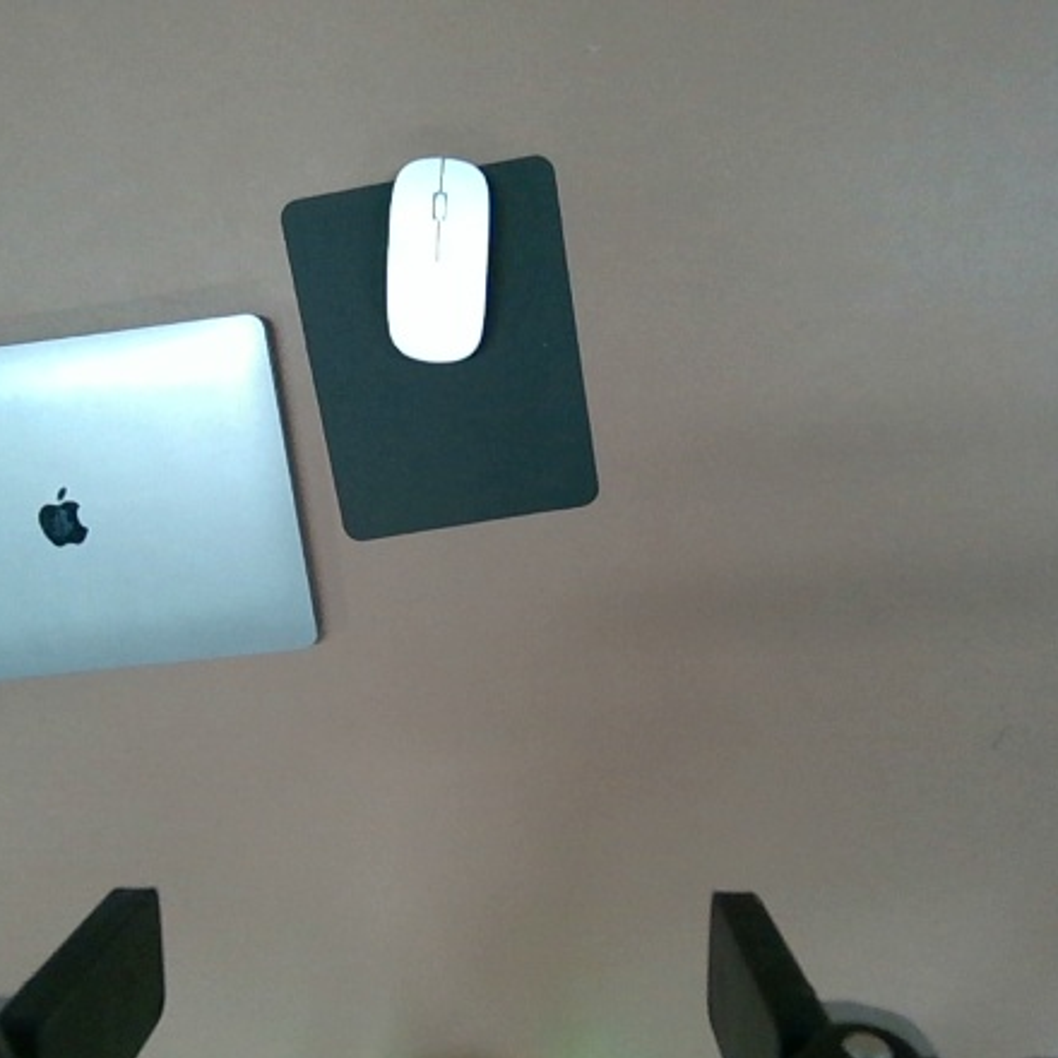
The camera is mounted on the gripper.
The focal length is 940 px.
* **the white mouse tip-to-tip length (inches):** 4.5
* **the white mouse - width (inches):** 2.2
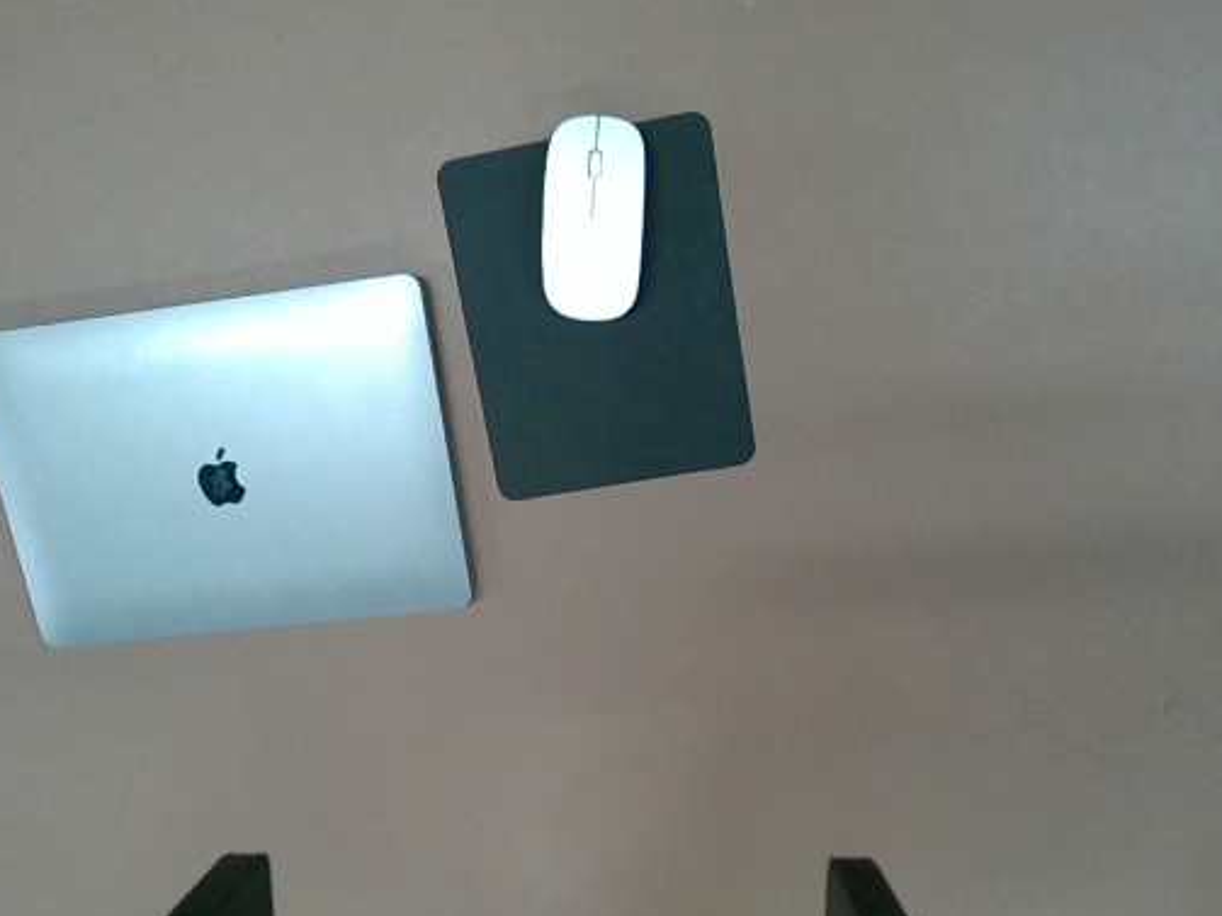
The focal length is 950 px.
* **the silver laptop - width (inches):** 8.2
